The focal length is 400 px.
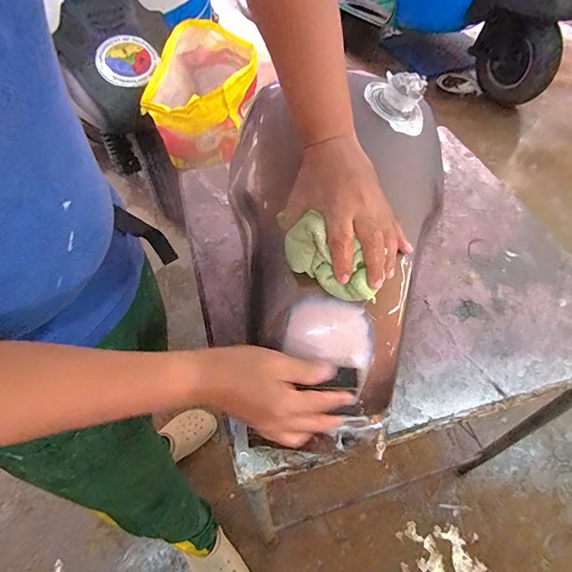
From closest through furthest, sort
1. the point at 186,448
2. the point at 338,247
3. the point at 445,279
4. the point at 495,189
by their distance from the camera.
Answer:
the point at 338,247, the point at 445,279, the point at 495,189, the point at 186,448

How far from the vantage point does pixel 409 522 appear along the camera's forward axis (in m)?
1.04

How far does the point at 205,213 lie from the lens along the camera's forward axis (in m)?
0.72

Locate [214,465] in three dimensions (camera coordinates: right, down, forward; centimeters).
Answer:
(-19.9, 50.0, 110.0)

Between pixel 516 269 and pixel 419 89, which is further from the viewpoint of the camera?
pixel 516 269

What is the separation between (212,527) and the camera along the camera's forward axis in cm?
95.2

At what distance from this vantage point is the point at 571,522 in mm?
1052

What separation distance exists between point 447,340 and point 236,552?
2.613 ft

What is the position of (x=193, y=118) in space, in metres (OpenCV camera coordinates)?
(-0.267, -0.485, 1.146)

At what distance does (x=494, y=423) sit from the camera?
1.24 metres

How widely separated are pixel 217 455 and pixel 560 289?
0.93m

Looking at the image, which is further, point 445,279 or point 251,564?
point 251,564

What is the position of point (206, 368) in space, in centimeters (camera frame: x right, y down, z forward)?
(-7.5, 7.8, 37.5)

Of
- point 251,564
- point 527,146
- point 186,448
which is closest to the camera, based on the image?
point 251,564

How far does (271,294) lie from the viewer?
1.492ft

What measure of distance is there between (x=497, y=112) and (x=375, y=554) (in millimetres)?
2154

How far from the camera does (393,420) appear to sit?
48.9cm

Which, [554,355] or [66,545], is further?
[66,545]

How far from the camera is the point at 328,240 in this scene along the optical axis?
389 millimetres

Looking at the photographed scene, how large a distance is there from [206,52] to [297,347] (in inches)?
49.16

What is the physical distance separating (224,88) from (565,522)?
150.1 cm

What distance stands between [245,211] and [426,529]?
985mm

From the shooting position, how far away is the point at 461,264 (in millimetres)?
635
